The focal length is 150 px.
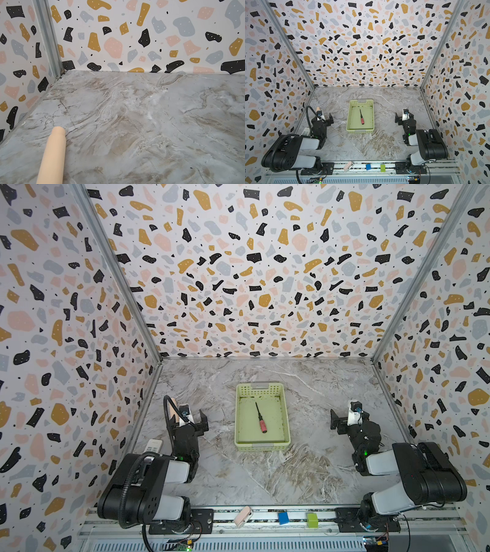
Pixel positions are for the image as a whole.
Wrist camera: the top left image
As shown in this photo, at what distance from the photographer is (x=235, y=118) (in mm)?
313

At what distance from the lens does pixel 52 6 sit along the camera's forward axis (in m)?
0.454

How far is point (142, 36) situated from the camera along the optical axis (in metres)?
0.474

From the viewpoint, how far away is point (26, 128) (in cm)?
28.2

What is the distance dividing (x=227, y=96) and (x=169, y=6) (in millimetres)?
244

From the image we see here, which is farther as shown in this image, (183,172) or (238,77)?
(238,77)

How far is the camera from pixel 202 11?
43.6 cm

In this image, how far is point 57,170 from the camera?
7.24 inches

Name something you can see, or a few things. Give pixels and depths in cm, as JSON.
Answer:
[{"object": "beige rod", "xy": [50, 170], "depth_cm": 17.8}]

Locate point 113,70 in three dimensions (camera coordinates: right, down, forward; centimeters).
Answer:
(-3.4, -6.5, 53.3)

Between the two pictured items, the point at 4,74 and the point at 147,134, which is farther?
the point at 4,74

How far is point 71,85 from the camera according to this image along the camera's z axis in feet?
1.395

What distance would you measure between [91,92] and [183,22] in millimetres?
290

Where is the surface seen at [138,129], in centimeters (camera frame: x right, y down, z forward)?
(2.9, 6.6, 28.6)

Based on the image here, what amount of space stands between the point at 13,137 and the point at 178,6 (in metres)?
0.474

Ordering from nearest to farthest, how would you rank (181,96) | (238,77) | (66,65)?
(181,96), (238,77), (66,65)

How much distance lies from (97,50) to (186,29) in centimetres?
25.3

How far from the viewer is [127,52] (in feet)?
1.636
